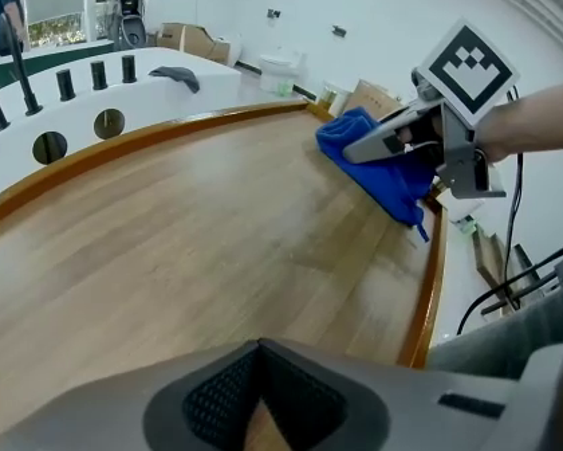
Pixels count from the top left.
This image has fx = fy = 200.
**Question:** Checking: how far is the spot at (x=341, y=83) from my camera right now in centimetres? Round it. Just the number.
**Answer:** 220

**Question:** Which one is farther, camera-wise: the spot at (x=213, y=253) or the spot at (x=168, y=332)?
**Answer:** spot at (x=213, y=253)

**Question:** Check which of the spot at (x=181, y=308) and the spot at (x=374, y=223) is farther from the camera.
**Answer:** spot at (x=374, y=223)

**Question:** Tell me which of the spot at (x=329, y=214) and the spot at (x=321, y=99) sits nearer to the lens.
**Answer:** spot at (x=329, y=214)

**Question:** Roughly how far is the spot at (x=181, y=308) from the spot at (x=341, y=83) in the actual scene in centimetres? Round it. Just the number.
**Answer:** 285

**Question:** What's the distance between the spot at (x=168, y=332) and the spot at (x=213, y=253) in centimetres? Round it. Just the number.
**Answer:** 6

